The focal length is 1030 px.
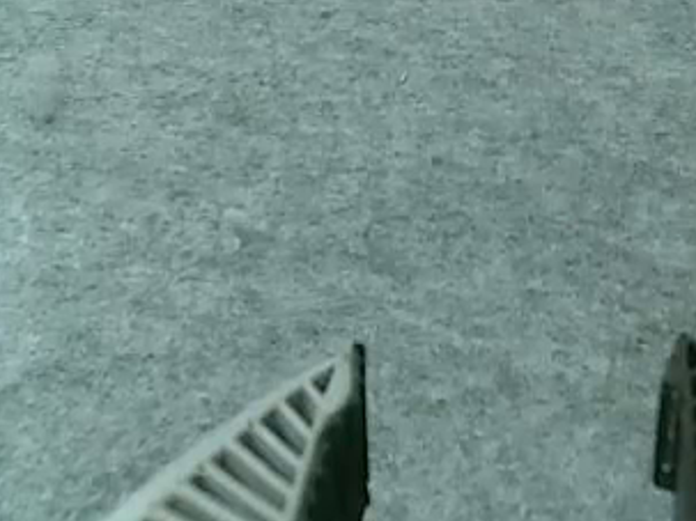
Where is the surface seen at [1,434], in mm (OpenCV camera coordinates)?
(-79, 40, 255)

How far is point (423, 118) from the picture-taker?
33.9 cm

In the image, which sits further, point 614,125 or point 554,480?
point 614,125

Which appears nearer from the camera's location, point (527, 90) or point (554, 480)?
point (554, 480)

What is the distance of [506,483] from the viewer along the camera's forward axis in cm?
23.9

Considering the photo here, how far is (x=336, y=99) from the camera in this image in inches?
13.71

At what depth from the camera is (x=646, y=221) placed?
0.301 m

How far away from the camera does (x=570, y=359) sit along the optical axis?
0.867ft

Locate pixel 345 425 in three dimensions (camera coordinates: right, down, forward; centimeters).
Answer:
(0.0, 1.8, 11.3)

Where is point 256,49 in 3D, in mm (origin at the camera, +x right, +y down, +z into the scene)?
(-32, -75, 370)

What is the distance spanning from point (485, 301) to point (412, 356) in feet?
0.091

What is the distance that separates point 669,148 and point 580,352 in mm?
96

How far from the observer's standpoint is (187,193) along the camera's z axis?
315 mm

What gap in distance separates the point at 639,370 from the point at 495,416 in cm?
4.1

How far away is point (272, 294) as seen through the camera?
28.4cm

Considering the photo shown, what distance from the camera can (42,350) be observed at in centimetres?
27.2

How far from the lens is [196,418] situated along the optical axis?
256 mm

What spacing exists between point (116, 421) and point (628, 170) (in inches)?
6.61

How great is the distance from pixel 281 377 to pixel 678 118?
0.548 ft

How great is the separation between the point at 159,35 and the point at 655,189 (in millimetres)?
183
